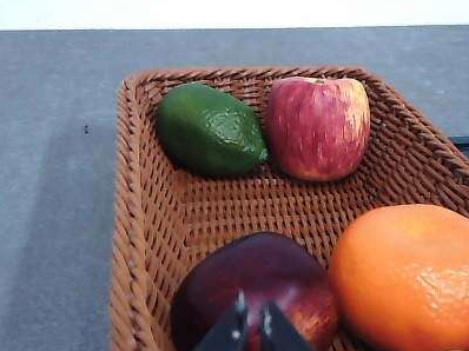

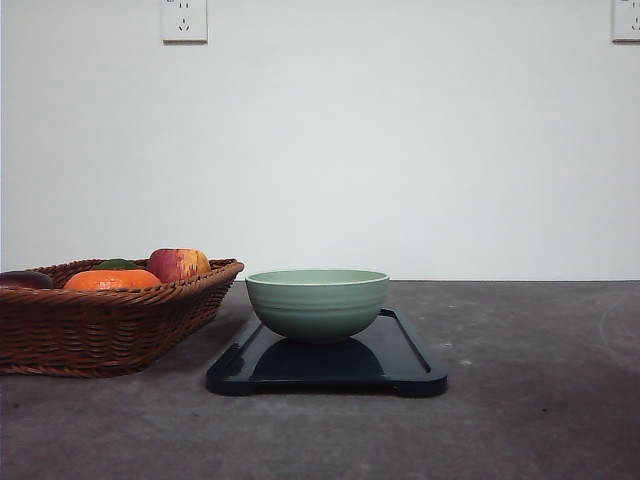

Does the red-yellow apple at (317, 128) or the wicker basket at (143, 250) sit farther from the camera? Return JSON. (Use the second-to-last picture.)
{"estimate": "red-yellow apple"}
